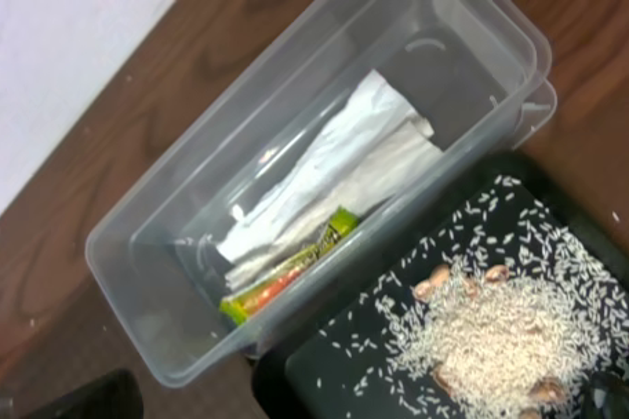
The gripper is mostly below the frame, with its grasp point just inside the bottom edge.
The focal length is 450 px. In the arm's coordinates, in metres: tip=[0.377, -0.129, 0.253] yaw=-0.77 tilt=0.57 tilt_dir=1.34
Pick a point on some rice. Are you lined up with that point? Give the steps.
Rice: pixel (504, 350)
Going straight down, the gripper lands at: (462, 311)
Gap right in the picture ~ 0.030 m
Gap up in the picture ~ -0.028 m
Picture right, in the arm's axes = (cos(yaw), sin(yaw)) = (cos(-0.77), sin(-0.77)) = (0.718, -0.696)
Picture up, in the arm's axes = (-sin(yaw), cos(yaw)) = (0.696, 0.718)
Move = gap right * picture right + gap up * picture up = 0.030 * (0.718, -0.696) + (-0.028) * (0.696, 0.718) = (0.002, -0.041) m
Target = tip + move = (0.377, -0.129) + (0.002, -0.041) = (0.379, -0.170) m
Length of the move = sqrt(0.002**2 + (-0.041)**2) = 0.041 m
Lined up (within 0.02 m)? 0.041 >= 0.02, so no
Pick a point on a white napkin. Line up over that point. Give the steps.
White napkin: pixel (334, 152)
Going straight down, the gripper lands at: (462, 311)
Gap right in the picture ~ -0.098 m
Gap up in the picture ~ 0.125 m
Picture right, in the arm's axes = (cos(yaw), sin(yaw)) = (cos(-0.77), sin(-0.77)) = (0.718, -0.696)
Picture up, in the arm's axes = (-sin(yaw), cos(yaw)) = (0.696, 0.718)
Move = gap right * picture right + gap up * picture up = -0.098 * (0.718, -0.696) + 0.125 * (0.696, 0.718) = (0.017, 0.158) m
Target = tip + move = (0.377, -0.129) + (0.017, 0.158) = (0.394, 0.029) m
Length of the move = sqrt(0.017**2 + 0.158**2) = 0.159 m
Lined up before the move (within 0.02 m)? 0.159 >= 0.02, so no
